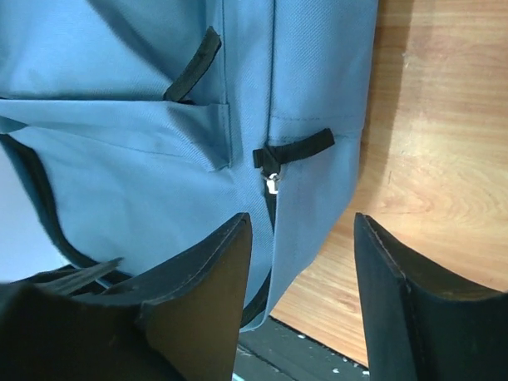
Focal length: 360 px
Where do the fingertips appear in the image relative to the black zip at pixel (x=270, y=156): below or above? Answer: below
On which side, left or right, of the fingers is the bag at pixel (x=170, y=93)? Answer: left
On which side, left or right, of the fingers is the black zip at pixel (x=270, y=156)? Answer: left
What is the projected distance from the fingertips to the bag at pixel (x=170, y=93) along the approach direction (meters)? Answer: 0.073 meters
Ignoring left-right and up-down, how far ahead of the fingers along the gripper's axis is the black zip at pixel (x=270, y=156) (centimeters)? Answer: 5.1 centimeters
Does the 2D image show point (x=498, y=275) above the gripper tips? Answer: no
